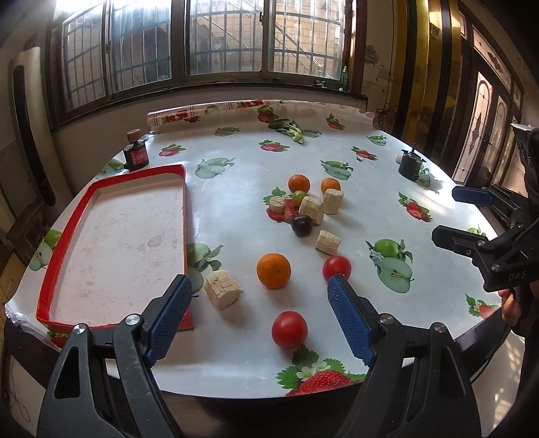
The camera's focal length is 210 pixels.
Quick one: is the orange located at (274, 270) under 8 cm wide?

Yes.

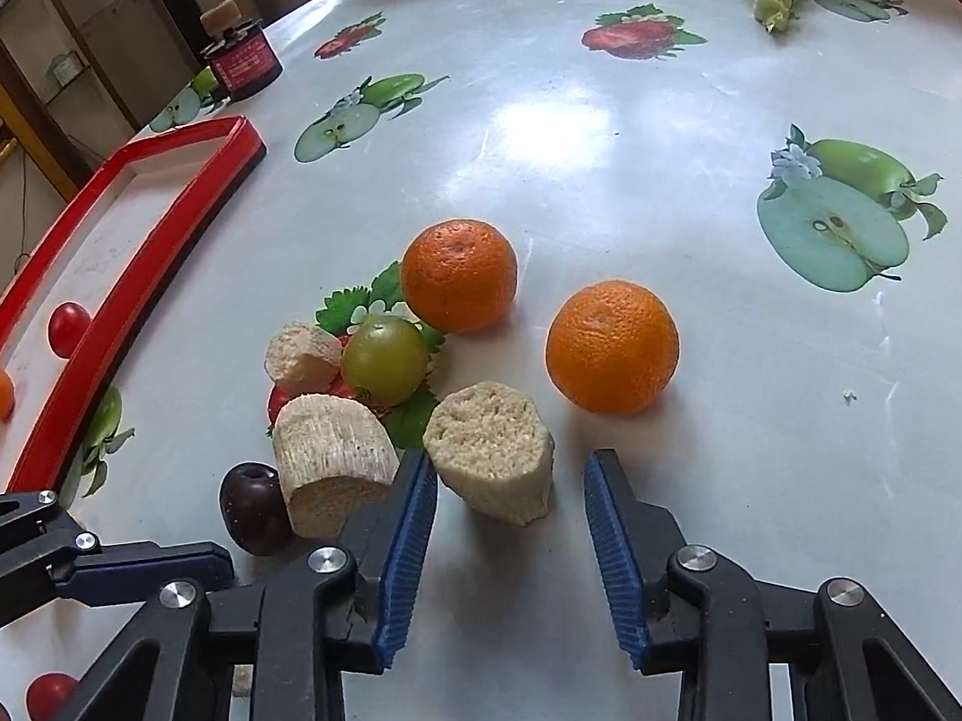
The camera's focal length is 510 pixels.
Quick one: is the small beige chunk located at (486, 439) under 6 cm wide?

Yes.

